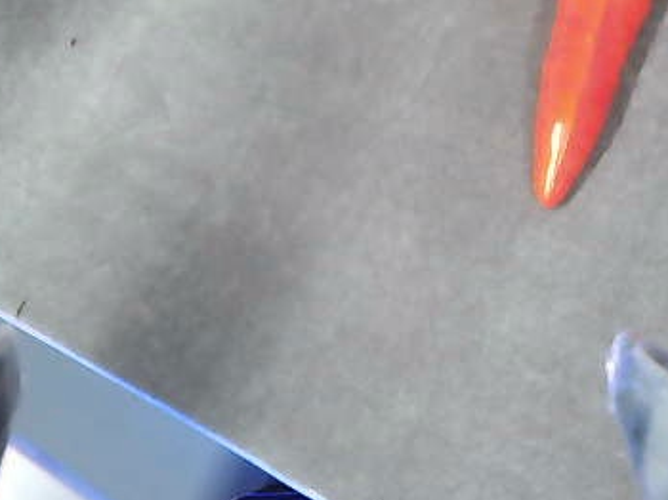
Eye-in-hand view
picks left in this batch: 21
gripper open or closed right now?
The gripper looks open, with a wide gap between its fingers.
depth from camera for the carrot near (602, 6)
about 34.4cm
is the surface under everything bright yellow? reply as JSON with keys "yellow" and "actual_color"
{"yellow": false, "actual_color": "grey"}
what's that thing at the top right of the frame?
It's a shiny orange-red tapered object with a rounded tip, possibly a toy carrot or a pepper.
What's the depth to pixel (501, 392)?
about 34.4cm
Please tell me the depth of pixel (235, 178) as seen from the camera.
about 42.0cm
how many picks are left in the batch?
21 picks left
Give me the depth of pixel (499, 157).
about 37.2cm
